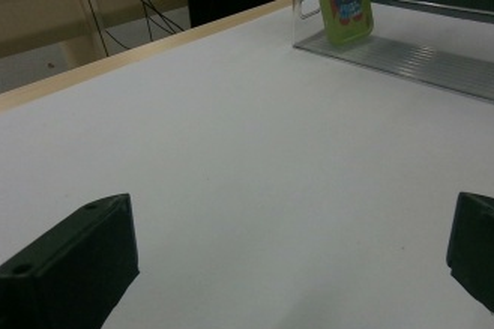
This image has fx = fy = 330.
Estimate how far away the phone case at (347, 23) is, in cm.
38.9
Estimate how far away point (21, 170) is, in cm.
24.0
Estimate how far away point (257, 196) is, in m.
0.224
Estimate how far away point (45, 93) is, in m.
0.339
